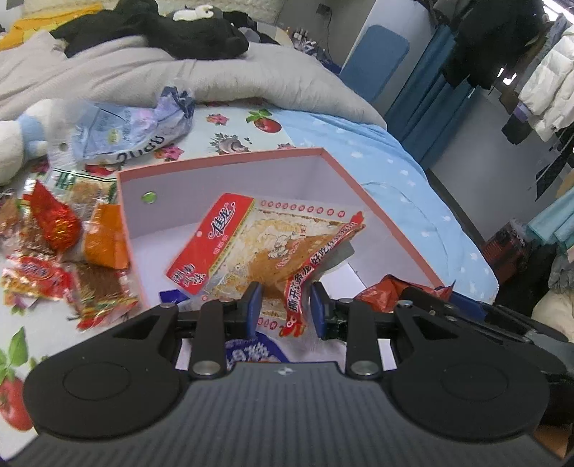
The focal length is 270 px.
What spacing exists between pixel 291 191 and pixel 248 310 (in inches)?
14.34

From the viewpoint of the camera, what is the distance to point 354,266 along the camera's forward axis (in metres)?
0.418

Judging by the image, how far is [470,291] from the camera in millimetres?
496

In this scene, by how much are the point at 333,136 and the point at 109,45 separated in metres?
0.693

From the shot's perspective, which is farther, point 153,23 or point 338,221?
point 153,23

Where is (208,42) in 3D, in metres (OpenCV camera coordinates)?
(-0.223, -0.519, 0.609)

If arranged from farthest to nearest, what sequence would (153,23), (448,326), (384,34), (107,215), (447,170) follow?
1. (447,170)
2. (384,34)
3. (153,23)
4. (107,215)
5. (448,326)

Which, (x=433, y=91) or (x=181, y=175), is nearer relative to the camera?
(x=181, y=175)

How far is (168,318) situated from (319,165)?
0.379 m

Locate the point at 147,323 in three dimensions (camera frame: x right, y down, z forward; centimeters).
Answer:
(-5.0, 3.5, 8.2)

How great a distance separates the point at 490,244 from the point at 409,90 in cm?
146.1

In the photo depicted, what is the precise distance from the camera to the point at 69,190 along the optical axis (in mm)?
317

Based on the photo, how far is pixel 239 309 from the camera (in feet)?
0.339

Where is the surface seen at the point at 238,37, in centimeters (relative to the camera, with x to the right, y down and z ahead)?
(-15.8, -60.7, 70.4)

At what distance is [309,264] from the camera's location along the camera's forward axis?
5.86 inches

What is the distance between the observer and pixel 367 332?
7.8cm

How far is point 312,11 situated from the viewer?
5.073ft

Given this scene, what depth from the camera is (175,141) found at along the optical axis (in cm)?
48.5

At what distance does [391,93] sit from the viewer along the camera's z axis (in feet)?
6.579

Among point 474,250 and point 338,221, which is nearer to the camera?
point 338,221

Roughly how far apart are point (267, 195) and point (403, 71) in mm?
2117

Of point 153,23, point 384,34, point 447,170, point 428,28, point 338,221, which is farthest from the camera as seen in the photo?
point 447,170

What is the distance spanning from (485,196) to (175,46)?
2244mm
